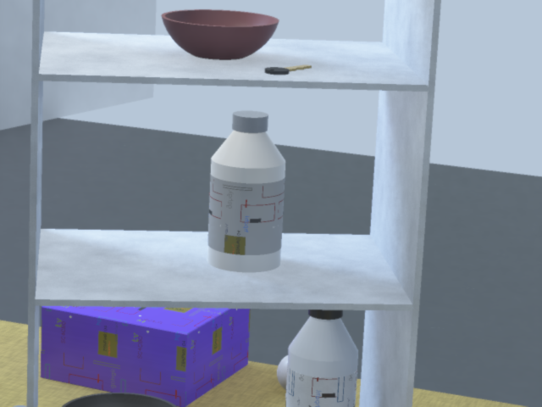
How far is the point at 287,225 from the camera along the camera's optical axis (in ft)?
16.769

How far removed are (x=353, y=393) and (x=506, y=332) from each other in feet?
9.043

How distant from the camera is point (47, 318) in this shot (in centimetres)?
170.7

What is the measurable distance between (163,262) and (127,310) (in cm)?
23.5

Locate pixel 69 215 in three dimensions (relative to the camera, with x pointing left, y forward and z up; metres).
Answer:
(0.590, 5.095, -0.036)

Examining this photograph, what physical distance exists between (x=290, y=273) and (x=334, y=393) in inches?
4.47

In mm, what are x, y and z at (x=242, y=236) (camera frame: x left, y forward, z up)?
(24, 1457, -28)

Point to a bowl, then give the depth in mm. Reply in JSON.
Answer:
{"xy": [218, 36], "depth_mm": 1395}

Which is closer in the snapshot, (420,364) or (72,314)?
(72,314)

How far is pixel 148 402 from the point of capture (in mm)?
1580

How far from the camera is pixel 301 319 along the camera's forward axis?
4.244m

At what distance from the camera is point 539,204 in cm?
550.6

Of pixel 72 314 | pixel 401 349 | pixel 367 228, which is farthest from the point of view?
pixel 367 228

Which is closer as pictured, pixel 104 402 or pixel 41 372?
pixel 104 402

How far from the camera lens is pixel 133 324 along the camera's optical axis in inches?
65.67

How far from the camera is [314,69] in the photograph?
1.399 metres

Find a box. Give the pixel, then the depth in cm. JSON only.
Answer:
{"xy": [144, 348], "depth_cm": 166.8}

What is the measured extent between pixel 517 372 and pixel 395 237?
252.3cm

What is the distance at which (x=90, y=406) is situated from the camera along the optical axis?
1.574 m
